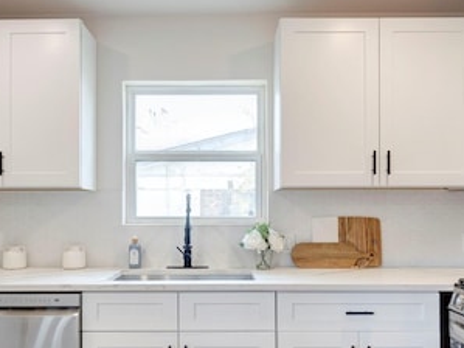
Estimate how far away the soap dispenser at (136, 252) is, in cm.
289.6
